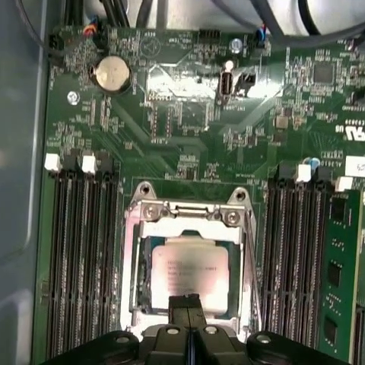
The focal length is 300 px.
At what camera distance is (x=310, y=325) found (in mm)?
174

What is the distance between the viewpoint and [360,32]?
17.1 cm

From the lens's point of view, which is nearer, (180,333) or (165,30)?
(180,333)

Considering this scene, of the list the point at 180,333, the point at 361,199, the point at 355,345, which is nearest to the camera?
the point at 180,333

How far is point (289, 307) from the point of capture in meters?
0.175

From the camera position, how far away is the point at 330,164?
17.9 centimetres

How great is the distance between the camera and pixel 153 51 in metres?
0.179

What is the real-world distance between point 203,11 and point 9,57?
0.120 meters

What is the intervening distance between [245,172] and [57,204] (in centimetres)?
11.2

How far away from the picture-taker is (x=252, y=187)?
0.584 feet

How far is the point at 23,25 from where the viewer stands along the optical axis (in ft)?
0.500

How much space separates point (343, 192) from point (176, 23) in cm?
14.2

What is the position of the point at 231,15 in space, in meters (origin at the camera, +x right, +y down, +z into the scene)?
(0.030, -0.106, 0.192)

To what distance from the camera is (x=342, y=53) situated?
180 mm

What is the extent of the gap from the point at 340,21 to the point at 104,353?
0.222 m

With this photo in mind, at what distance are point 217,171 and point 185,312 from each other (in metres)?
0.081

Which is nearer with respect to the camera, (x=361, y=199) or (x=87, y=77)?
(x=361, y=199)

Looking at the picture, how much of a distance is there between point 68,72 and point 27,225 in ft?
0.306

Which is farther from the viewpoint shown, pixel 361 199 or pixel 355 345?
pixel 355 345

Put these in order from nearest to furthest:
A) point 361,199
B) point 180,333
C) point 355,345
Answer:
1. point 180,333
2. point 361,199
3. point 355,345

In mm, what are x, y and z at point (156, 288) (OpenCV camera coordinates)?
(-15, 60, 169)

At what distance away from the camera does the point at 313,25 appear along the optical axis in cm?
18.1

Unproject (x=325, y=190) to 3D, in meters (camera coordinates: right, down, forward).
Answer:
(0.080, 0.005, 0.171)
